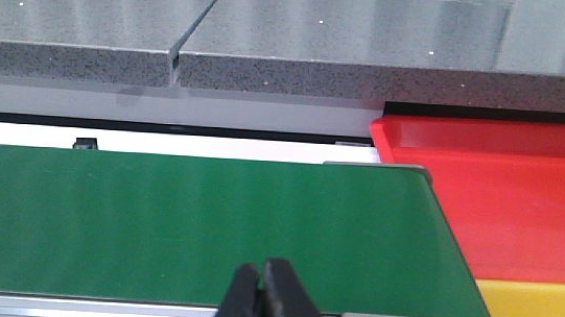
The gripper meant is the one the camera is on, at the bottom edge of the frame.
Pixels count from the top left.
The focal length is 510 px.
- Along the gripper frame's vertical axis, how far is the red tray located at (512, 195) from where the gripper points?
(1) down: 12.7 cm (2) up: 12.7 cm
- (1)
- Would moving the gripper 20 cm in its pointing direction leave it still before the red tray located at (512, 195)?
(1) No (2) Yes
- (2)
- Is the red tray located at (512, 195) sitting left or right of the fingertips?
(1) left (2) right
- (2)
